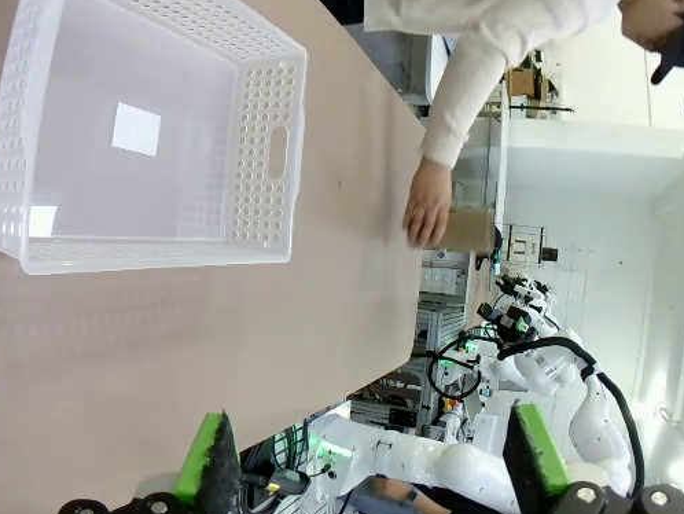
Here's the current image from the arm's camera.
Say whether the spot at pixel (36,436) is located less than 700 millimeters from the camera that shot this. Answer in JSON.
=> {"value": true}
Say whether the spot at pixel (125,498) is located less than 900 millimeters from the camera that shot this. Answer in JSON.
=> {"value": true}
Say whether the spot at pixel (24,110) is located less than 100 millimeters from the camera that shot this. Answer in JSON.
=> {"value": false}
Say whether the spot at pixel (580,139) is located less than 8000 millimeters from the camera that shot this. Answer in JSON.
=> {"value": true}
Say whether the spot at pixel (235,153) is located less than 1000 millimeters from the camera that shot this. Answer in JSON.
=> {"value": true}
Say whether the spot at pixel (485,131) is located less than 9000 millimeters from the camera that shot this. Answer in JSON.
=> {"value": true}
